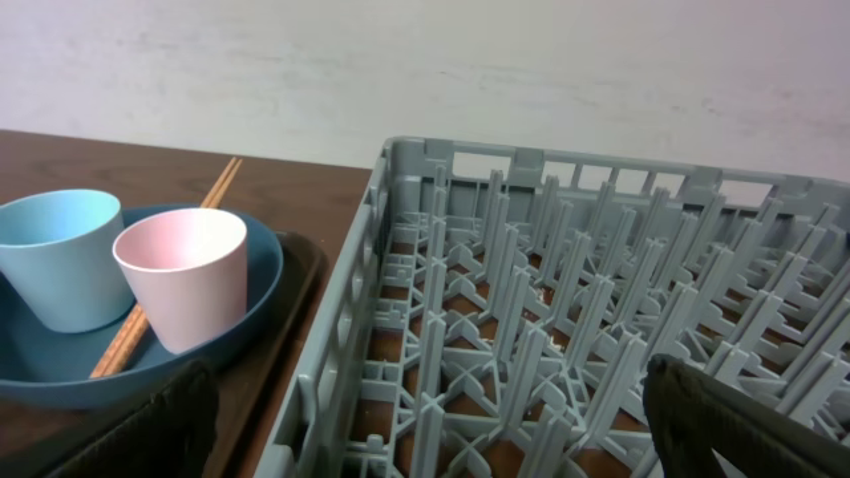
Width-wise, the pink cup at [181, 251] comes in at 2.8 inches.
